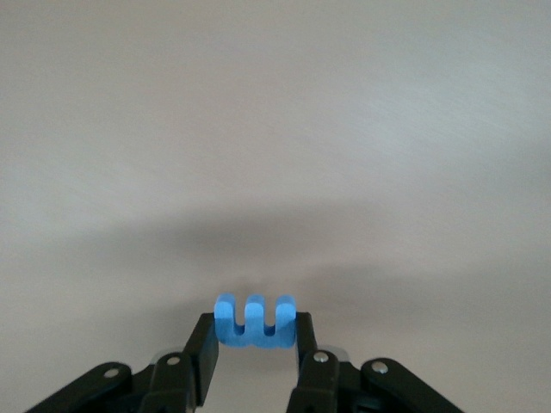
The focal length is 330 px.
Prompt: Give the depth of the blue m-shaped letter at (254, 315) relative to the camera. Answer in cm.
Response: Around 14.6 centimetres.

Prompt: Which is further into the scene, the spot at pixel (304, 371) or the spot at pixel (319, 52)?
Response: The farther one is the spot at pixel (319, 52).

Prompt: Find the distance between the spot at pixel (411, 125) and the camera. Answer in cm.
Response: About 19.5 centimetres.

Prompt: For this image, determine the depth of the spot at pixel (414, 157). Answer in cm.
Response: Estimated at 19.6 centimetres.

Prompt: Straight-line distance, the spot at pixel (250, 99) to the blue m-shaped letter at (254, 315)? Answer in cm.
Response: Roughly 12.8 centimetres in a straight line.

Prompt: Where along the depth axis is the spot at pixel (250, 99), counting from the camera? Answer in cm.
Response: I'd say 20.4 centimetres.

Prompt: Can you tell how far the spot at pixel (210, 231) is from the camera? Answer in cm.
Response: Depth: 21.4 centimetres.

